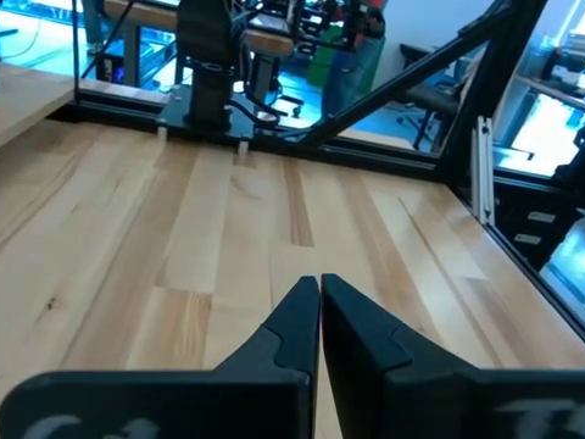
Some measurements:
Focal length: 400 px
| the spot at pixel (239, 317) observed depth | 11 in |
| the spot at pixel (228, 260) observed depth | 13 in |
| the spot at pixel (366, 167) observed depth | 23 in |
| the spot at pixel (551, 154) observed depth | 138 in |
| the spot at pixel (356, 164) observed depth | 22 in |
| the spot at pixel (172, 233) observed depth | 14 in |
